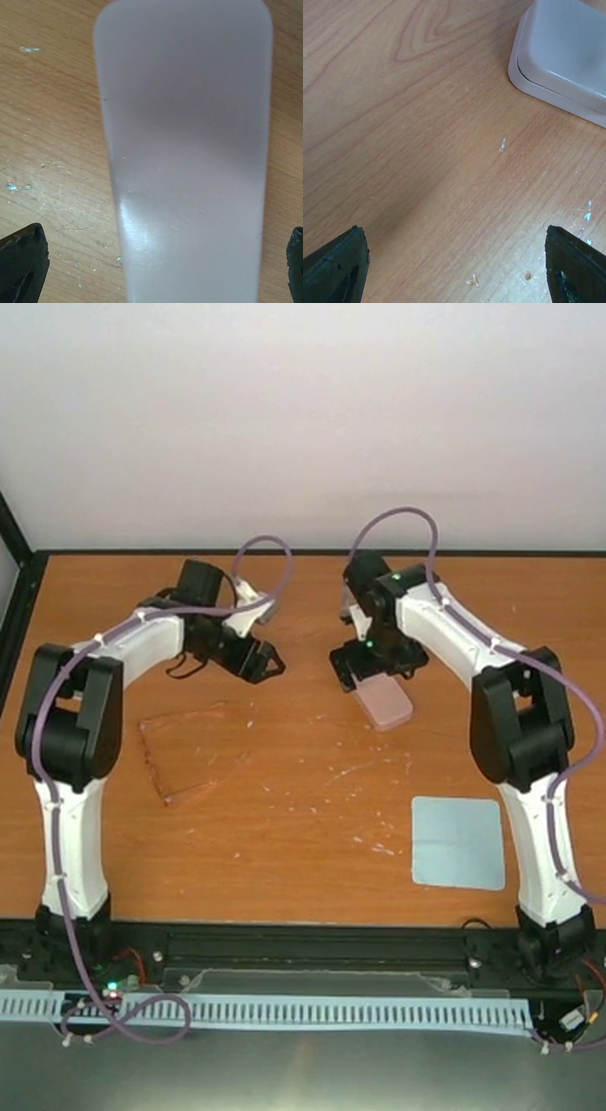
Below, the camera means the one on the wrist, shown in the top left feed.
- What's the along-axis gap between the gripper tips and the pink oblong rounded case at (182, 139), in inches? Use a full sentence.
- The pink oblong rounded case at (182, 139) lies ahead of the gripper tips, along the gripper axis, by 0.9 inches.
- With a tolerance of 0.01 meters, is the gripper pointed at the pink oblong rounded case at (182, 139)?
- No
